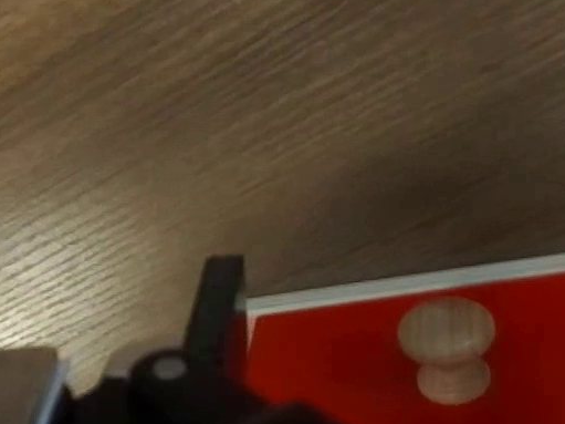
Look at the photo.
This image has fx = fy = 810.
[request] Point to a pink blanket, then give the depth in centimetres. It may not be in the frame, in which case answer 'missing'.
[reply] missing
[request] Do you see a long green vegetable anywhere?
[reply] Nope.
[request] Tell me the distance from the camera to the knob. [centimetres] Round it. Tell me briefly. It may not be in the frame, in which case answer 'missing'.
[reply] Approximately 19 cm.
